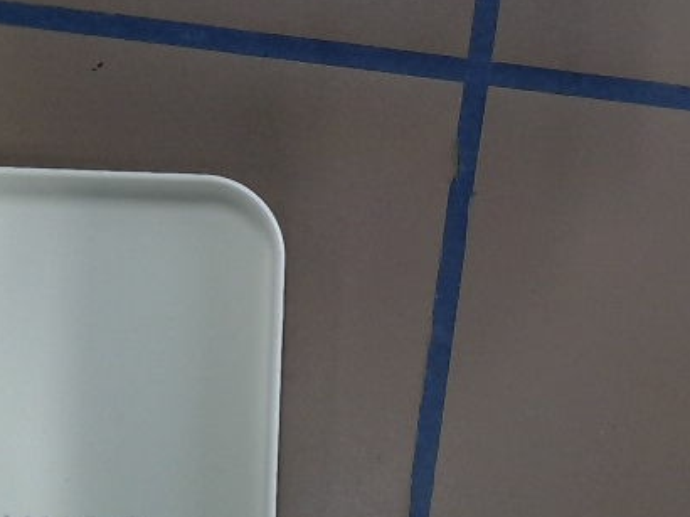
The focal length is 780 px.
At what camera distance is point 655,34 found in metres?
0.325

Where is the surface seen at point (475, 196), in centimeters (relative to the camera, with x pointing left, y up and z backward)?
(-5.6, 2.7, -33.1)

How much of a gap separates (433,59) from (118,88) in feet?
0.440

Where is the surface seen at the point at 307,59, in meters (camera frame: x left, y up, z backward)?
(0.016, 0.084, -0.330)

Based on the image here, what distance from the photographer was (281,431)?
338mm

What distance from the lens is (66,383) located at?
1.110 ft

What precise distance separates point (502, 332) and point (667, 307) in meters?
0.072

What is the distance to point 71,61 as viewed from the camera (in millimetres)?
333

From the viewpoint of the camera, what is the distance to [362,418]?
1.105 ft

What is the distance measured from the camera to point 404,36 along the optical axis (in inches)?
12.93

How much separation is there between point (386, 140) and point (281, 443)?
5.44 inches

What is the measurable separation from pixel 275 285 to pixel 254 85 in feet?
0.280

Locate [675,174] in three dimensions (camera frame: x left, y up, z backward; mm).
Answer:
(-141, 36, -328)

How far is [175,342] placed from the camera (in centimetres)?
33.5

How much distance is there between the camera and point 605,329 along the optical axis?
1.091ft

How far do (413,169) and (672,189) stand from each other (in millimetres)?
111

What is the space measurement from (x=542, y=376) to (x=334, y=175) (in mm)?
125

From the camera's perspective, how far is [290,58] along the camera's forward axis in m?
0.330
